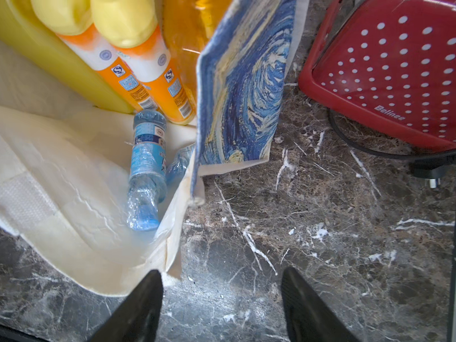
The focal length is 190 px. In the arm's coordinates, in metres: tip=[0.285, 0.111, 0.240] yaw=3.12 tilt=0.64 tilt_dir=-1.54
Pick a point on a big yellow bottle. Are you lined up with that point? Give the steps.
Big yellow bottle: pixel (124, 19)
Where the gripper would land if it went straight down: (227, 228)
Offset right in the picture ≈ -0.077 m
Offset up in the picture ≈ 0.162 m
Picture right, in the arm's axes = (cos(yaw), sin(yaw)) = (cos(3.12), sin(3.12)) = (-1.000, 0.022)
Picture up, in the arm's axes = (-sin(yaw), cos(yaw)) = (-0.022, -1.000)
Move = offset right × picture right + offset up × picture up = -0.077 × (-1.000, 0.022) + 0.162 × (-0.022, -1.000) = (0.073, -0.164) m
Goal = tip + move = (0.285, 0.111) + (0.073, -0.164) = (0.358, -0.053) m
Length of the move = √(0.073² + (-0.164)²) = 0.180 m
Lined up (within 0.02 m)? 0.180 ≥ 0.02, so no
